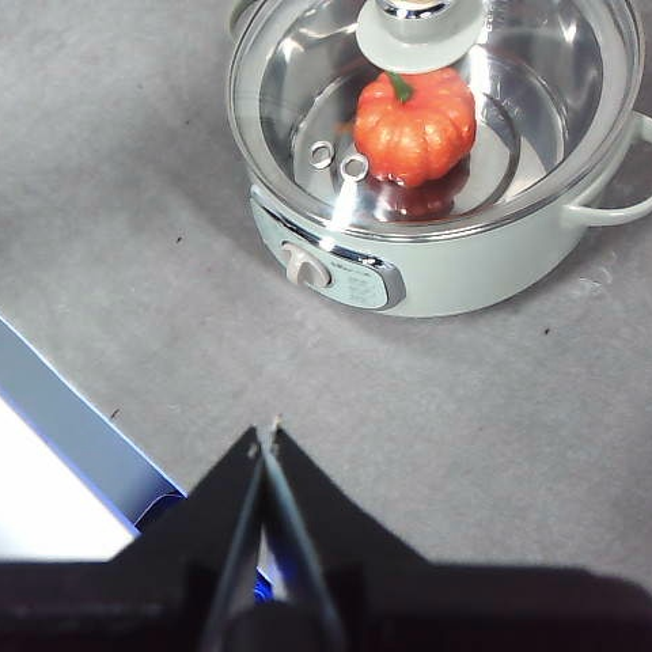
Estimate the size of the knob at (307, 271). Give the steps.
True size ≈ 3.5 cm
Edge pixels: (283, 257), (328, 285)
Apparent size = √((328 − 283)² + (285 − 257)²) = 53 px
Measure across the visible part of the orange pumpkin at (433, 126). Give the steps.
True size ≈ 7.7 cm
Edge pixels: (355, 134), (476, 123)
Apparent size = √((476 − 355)² + (134 − 123)²) = 121 px
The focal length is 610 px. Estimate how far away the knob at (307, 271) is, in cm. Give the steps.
Depth = focal length × true size ÷ apparent size = 610 × 3.5 ÷ 53 = 40.3 cm
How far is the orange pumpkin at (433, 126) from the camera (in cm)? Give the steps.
Depth = focal length × true size ÷ apparent size = 610 × 7.7 ÷ 121 = 38.8 cm
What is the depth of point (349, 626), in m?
0.065
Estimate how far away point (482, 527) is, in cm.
39.9
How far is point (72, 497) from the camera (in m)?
0.469
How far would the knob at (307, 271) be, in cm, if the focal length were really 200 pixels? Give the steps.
Depth = focal length × true size ÷ apparent size = 200 × 3.5 ÷ 53 = 13.2 cm
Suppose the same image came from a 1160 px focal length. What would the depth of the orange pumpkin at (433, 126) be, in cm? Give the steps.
Depth = focal length × true size ÷ apparent size = 1160 × 7.7 ÷ 121 = 73.8 cm
